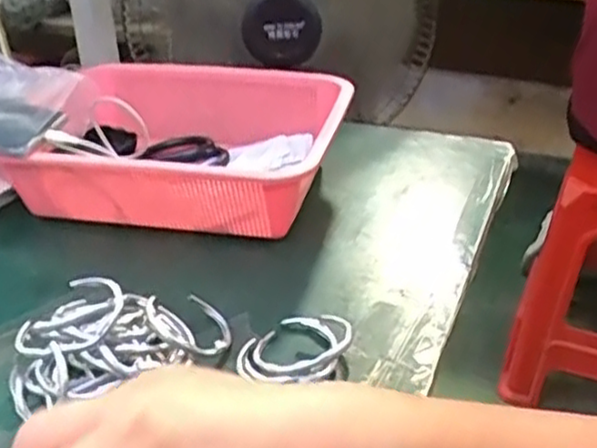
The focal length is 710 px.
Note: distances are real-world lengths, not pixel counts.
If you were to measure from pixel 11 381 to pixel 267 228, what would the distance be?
22.1 cm

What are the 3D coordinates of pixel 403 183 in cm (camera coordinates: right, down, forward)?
(9.9, -3.8, 66.5)

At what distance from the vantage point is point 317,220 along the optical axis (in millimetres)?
621

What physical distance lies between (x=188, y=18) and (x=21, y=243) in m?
1.151

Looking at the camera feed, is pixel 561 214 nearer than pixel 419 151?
No

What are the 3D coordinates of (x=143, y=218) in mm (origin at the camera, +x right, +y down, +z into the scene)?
(-129, -5, 596)

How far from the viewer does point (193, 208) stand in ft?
1.904

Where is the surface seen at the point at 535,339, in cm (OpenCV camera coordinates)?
(45.5, 22.1, 134.7)

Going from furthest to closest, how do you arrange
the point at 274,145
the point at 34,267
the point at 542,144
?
the point at 542,144 → the point at 274,145 → the point at 34,267

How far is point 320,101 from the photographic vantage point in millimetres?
688

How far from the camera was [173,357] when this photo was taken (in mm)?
455

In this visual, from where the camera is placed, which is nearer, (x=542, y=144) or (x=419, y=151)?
(x=419, y=151)

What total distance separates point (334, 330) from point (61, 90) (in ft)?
1.104

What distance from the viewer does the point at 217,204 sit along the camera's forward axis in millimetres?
572

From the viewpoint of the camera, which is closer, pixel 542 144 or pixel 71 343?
pixel 71 343

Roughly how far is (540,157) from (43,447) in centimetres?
205.8

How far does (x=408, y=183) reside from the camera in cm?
66.5

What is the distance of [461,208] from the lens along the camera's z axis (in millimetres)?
627

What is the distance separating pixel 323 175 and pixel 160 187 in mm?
173

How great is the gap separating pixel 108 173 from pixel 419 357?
0.945ft

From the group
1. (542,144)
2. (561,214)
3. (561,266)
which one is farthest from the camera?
(542,144)

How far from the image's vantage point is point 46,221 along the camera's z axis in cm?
63.1

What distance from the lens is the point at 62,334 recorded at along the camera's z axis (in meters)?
0.444
